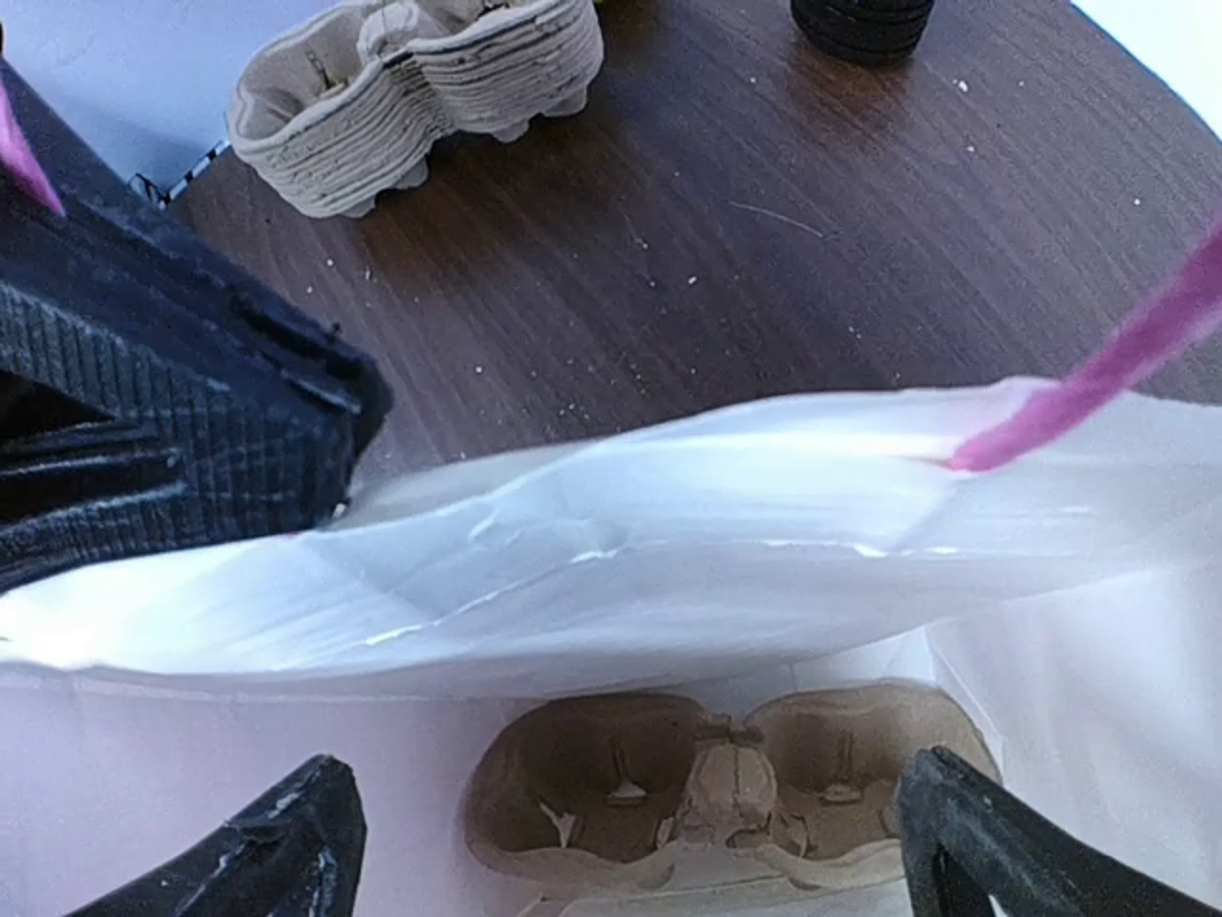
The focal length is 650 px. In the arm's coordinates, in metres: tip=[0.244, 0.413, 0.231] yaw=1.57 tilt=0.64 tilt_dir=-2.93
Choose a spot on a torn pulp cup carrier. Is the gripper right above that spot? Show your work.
Torn pulp cup carrier: at (340, 106)
Going straight down, the gripper lands at: (698, 662)
Error right in the picture ~ -0.158 m
Error up in the picture ~ 0.267 m
Picture right, in the arm's axes = (cos(yaw), sin(yaw)) = (cos(1.57), sin(1.57)) = (0.001, 1.000)
Picture up, in the arm's axes = (-sin(yaw), cos(yaw)) = (-1.000, 0.001)
Move = error right * picture right + error up * picture up = -0.158 * (0.001, 1.000) + 0.267 * (-1.000, 0.001) = (-0.267, -0.158) m
Goal = tip + move = (0.244, 0.413) + (-0.267, -0.158) = (-0.023, 0.255) m
Length of the move = sqrt((-0.267)**2 + (-0.158)**2) = 0.310 m
Lined up (within 0.02 m)? 0.310 >= 0.02, so no
